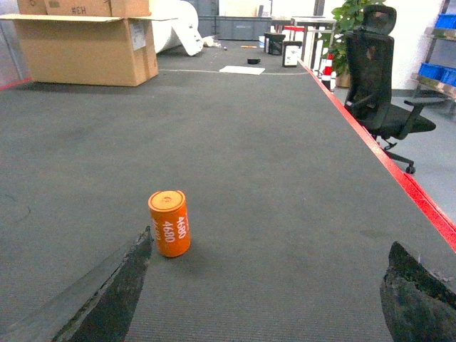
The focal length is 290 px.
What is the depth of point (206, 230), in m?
0.43
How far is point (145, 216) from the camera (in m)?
0.45
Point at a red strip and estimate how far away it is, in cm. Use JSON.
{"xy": [400, 178], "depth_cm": 58.0}
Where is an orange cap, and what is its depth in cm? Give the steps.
Location: (169, 223)
Endpoints: (165, 190), (174, 257)
Size in pixels = √((174 - 165)² + (257 - 190)²) = 68 px
Actual size ≈ 9.0 cm
Distance from the camera = focal length · actual size / size in pixels = 290 · 9.0 / 68 = 38.4 cm
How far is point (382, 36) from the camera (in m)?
1.62
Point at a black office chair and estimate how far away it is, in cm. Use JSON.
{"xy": [377, 78], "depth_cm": 179.5}
